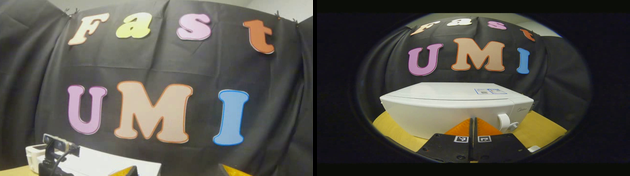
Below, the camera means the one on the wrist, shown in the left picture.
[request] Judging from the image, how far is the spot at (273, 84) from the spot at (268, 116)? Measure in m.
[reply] 0.20 m
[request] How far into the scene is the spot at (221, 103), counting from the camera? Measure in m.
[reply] 0.65 m
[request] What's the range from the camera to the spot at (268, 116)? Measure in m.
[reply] 0.59 m
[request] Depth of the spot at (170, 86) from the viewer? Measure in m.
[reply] 0.70 m
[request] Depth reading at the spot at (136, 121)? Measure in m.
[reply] 0.70 m
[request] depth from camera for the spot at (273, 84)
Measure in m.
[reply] 0.61 m
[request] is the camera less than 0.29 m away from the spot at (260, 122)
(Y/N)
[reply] N
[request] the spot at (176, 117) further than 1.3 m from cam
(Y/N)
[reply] N
